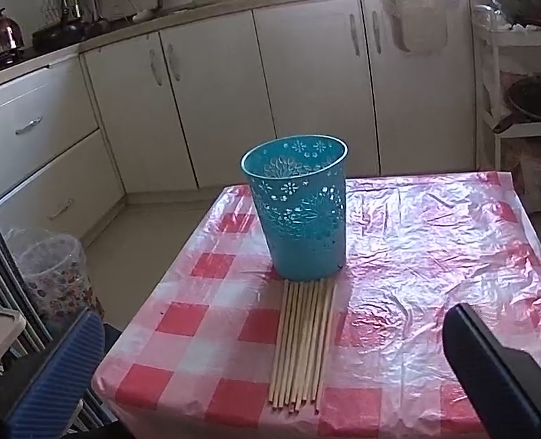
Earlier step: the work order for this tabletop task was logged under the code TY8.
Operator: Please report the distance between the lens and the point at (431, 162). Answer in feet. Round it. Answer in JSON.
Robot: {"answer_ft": 5}
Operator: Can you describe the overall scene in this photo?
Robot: A table with a shiny, checked plastic cover stands in a kitchen, holding a teal container and a row of thin wooden sticks. Pale cabinets and drawers line the background, with a shelf rack on the right and a clear plastic bag on the left. Two dark gripper fingers reach in from the lower edges.
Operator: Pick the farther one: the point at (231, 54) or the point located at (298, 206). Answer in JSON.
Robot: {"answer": "point at (231, 54)"}
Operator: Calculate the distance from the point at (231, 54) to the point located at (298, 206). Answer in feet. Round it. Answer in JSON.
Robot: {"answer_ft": 4}
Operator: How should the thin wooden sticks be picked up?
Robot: Gently, gripping across their length.
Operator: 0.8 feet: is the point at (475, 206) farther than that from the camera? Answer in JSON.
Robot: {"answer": true}
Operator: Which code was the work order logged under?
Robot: The work order was logged under the code TY8.
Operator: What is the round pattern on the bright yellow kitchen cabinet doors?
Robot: The doors are plain and pale, not yellow.
